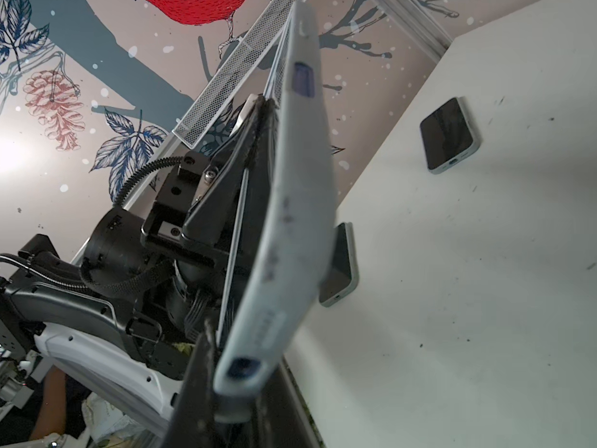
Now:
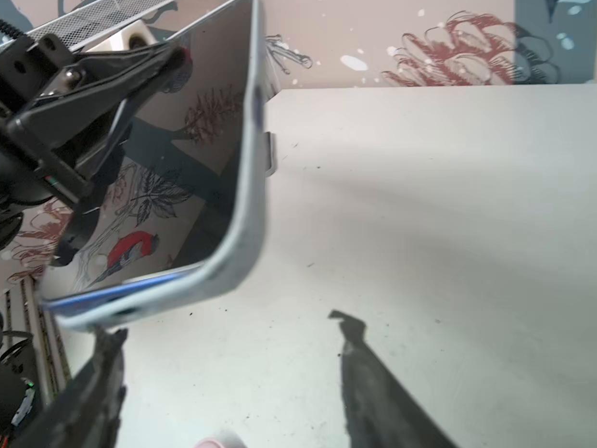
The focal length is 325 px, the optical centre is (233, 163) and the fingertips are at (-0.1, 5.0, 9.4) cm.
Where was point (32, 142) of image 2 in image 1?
[199, 247]
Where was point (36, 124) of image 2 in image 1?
[193, 231]
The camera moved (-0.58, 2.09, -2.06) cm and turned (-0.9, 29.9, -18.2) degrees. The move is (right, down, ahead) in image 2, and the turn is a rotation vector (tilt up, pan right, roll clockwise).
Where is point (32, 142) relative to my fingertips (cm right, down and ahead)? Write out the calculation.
Match in image 1: (199, 247)
Lens distortion: small, but non-square pixels can throw off triangulation
Depth by eye ≈ 16.1 cm
Right of the camera = (x - centre x) × depth / focal length = (32 - 233) × 16.1 / 325 = -10.0 cm
Down from the camera = (y - centre y) × depth / focal length = (142 - 163) × 16.1 / 325 = -1.0 cm
From the fingertips = (right, down, depth) - fingertips = (-10.0, -1.0, 16.1) - (-0.1, 5.0, 9.4) = (-9.9, -6.0, 6.7) cm
Would the fingertips close on that exact spot? no
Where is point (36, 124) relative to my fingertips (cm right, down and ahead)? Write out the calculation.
Match in image 1: (193, 231)
Lens distortion: small, but non-square pixels can throw off triangulation
Depth by eye ≈ 15.7 cm
Right of the camera = (x - centre x) × depth / focal length = (36 - 233) × 15.7 / 325 = -9.5 cm
Down from the camera = (y - centre y) × depth / focal length = (124 - 163) × 15.7 / 325 = -1.9 cm
From the fingertips = (right, down, depth) - fingertips = (-9.5, -1.9, 15.7) - (-0.1, 5.0, 9.4) = (-9.4, -6.9, 6.3) cm
Would the fingertips close on that exact spot? no
